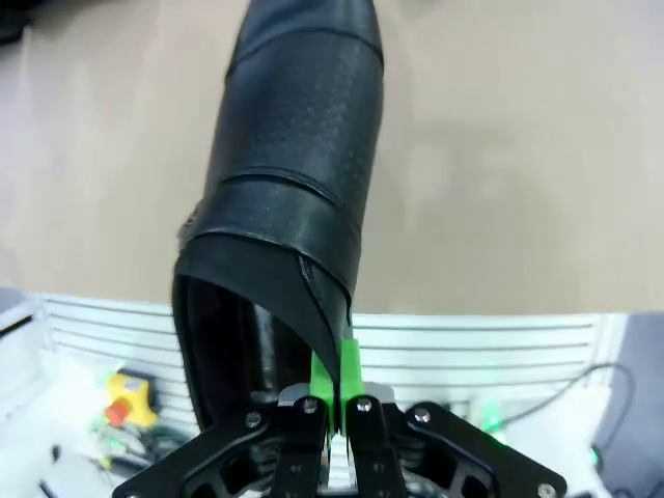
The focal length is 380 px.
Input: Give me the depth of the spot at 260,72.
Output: 5.1 inches from the camera.
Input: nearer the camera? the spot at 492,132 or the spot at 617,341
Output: The spot at 492,132 is closer.
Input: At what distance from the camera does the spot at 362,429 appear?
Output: It's 3.7 inches away.
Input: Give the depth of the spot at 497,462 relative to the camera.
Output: That's 3.1 inches.
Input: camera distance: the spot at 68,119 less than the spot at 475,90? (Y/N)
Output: N.
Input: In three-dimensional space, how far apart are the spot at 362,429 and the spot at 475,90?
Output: That's roughly 11.0 inches.
